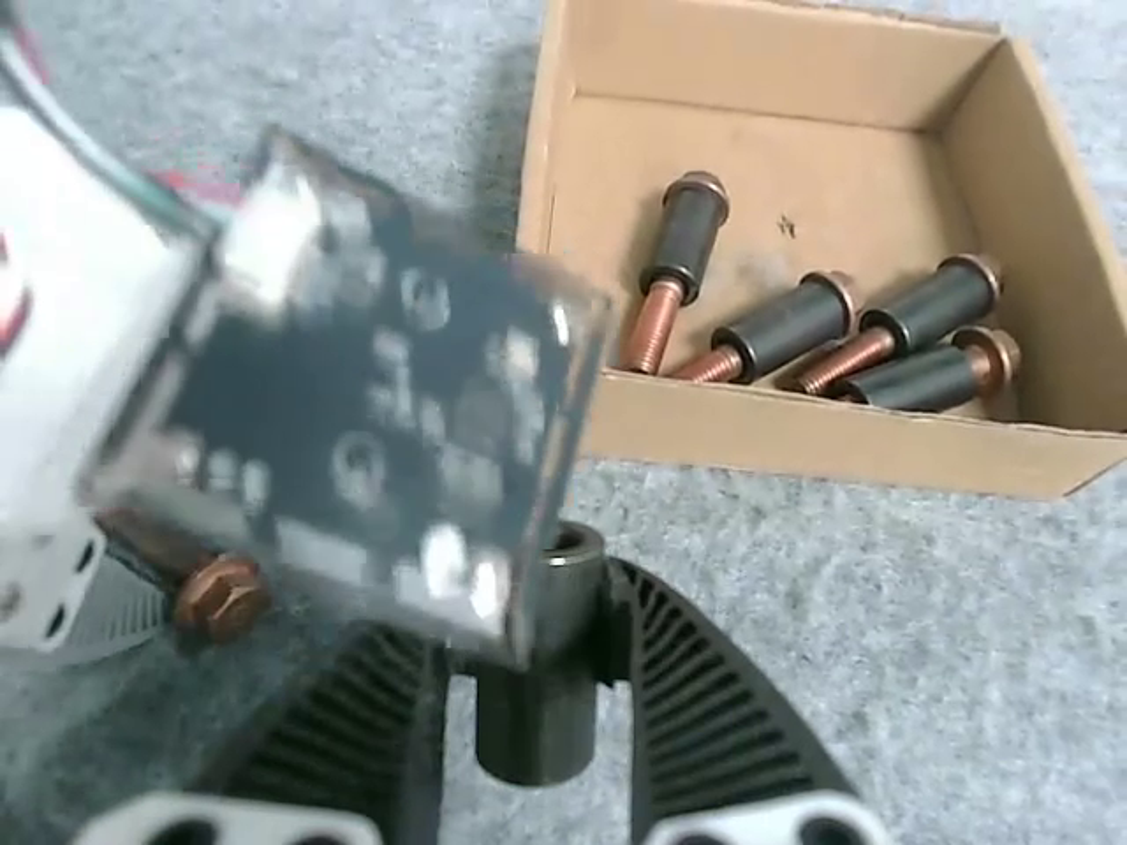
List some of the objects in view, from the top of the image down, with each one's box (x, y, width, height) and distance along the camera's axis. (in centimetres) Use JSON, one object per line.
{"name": "cardboard box", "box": [518, 0, 609, 498], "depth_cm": 28.7}
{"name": "copper bolt", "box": [623, 278, 60, 97], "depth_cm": 21.6}
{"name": "copper bolt", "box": [951, 326, 70, 70], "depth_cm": 21.6}
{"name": "copper bolt", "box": [794, 327, 102, 69], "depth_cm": 22.0}
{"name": "copper bolt", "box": [671, 345, 72, 39], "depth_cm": 21.1}
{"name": "copper bolt", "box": [173, 555, 98, 89], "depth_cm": 16.6}

